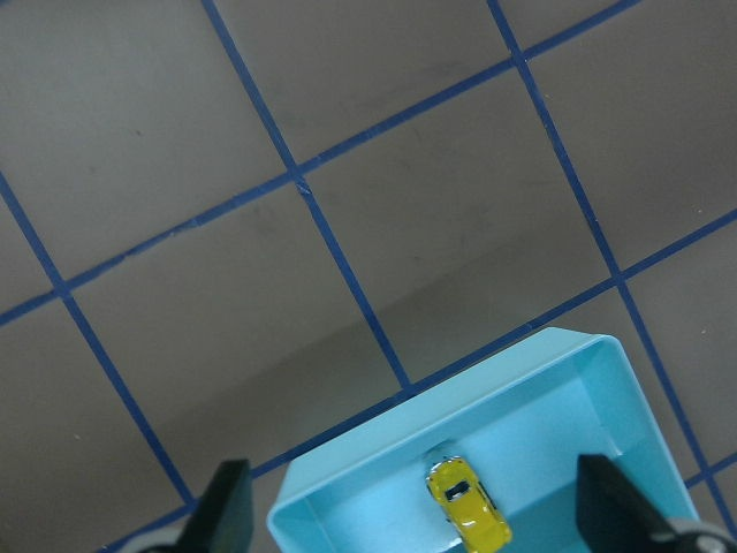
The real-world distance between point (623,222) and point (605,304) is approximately 0.08 m.
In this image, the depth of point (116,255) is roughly 0.49 m.
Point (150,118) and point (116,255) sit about 0.13 m from each other.
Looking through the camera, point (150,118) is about 0.49 m away.
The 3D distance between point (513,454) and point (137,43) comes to 0.53 m.
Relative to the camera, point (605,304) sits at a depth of 0.54 m.
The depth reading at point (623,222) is 0.53 m.
